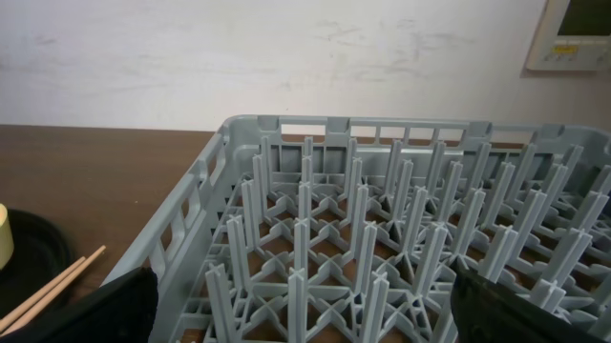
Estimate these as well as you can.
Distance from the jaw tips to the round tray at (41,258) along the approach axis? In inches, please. 7.0 in
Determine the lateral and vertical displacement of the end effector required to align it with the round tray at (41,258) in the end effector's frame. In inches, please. Left 10.8 in; down 5.7 in
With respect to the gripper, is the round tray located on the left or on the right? Left
